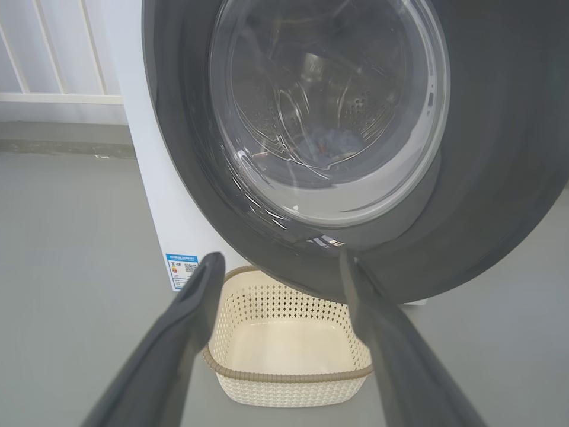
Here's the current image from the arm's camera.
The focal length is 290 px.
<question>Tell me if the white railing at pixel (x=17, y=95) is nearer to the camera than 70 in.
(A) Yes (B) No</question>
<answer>(A) Yes</answer>
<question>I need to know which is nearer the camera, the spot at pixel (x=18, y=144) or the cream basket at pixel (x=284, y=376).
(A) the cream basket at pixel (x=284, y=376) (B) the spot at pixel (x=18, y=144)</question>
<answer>(A) the cream basket at pixel (x=284, y=376)</answer>
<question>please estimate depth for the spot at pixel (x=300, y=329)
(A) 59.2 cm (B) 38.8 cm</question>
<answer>(A) 59.2 cm</answer>
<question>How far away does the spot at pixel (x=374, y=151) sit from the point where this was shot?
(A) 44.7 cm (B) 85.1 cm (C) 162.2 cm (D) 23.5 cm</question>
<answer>(A) 44.7 cm</answer>
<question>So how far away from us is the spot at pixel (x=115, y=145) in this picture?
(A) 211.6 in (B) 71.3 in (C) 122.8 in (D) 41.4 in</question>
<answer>(D) 41.4 in</answer>
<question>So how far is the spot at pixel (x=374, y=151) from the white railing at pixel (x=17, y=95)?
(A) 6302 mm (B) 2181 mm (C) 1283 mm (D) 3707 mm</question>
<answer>(C) 1283 mm</answer>
